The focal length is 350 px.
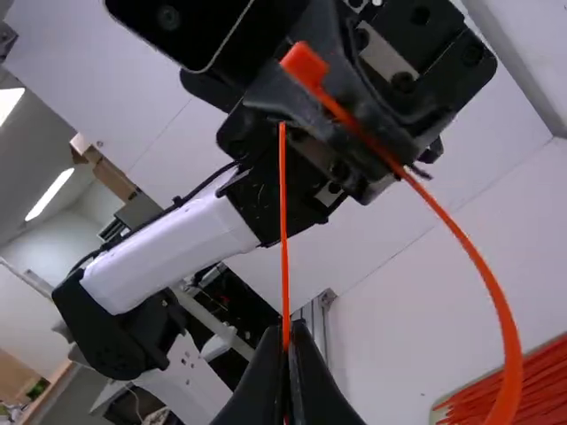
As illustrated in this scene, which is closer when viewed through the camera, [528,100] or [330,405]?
[330,405]

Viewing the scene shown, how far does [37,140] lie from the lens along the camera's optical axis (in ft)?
11.453

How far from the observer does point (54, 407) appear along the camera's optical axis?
96.16 inches

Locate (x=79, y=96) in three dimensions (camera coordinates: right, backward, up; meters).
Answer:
(-0.458, -0.768, 0.267)

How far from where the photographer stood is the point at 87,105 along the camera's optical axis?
77.4 centimetres

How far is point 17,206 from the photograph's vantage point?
4.183 meters

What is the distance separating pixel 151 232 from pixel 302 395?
0.860ft

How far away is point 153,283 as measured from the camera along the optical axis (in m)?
0.309

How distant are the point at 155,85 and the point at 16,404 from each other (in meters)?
3.351

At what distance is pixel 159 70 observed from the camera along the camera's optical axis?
0.733 metres

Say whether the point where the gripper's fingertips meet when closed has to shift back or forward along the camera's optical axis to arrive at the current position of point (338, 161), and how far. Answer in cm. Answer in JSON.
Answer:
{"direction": "forward", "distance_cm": 4.1}

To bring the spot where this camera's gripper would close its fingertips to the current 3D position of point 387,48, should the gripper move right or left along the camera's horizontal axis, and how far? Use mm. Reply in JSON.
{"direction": "right", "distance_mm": 35}

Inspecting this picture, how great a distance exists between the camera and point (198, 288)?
6.232 feet

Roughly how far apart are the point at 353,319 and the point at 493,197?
0.409 metres

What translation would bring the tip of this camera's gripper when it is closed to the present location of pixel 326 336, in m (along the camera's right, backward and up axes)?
(0.097, -0.718, -0.245)

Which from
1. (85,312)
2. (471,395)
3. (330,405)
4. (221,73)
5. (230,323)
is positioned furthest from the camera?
(230,323)

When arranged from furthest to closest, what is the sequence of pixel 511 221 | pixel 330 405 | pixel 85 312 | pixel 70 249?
pixel 70 249 → pixel 511 221 → pixel 85 312 → pixel 330 405

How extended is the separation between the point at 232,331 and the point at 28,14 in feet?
3.383

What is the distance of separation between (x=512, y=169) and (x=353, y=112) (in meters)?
0.865

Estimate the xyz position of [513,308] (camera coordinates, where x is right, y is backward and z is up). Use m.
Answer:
(0.354, -0.532, -0.142)

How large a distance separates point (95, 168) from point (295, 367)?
10.250 ft

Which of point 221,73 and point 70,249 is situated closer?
point 221,73

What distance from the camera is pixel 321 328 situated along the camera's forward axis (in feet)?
2.694

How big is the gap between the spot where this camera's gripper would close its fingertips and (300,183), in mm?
91

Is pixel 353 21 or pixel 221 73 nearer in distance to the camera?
pixel 353 21

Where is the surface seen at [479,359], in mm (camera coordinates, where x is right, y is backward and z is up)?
(291, -513, -214)

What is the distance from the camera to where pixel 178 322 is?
40.3 centimetres
